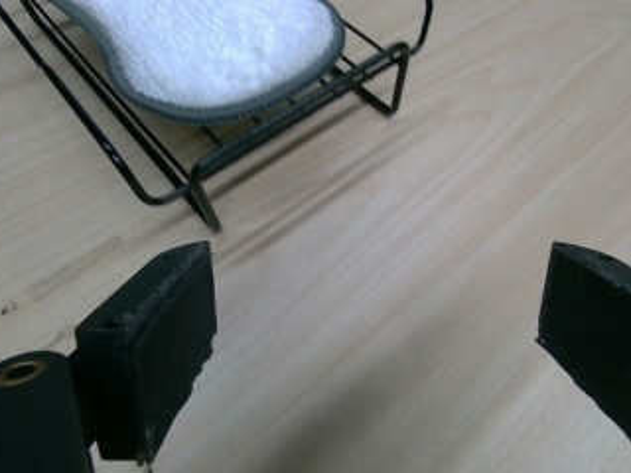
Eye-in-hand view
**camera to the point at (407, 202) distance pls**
Maybe 19.3 centimetres.

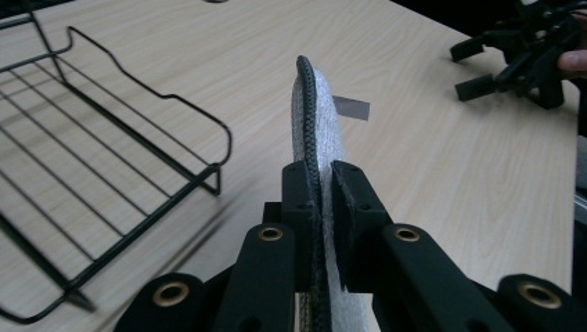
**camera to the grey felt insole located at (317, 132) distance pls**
Maybe 12.8 centimetres.

